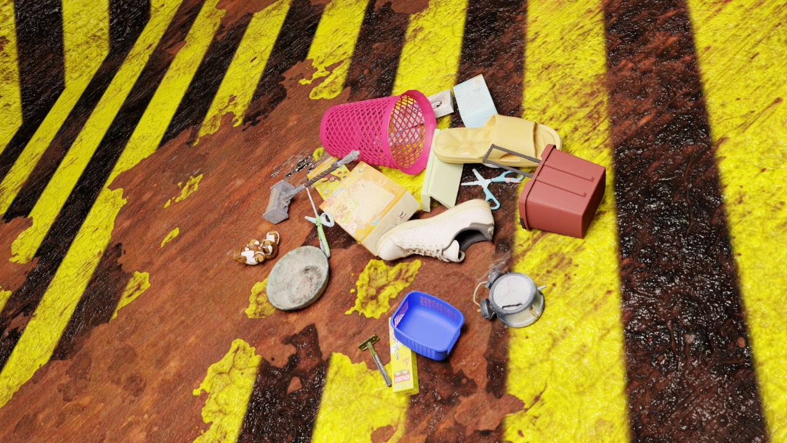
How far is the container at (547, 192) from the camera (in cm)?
104.2
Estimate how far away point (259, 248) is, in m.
1.297
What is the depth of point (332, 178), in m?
1.346
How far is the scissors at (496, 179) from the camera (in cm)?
116.9
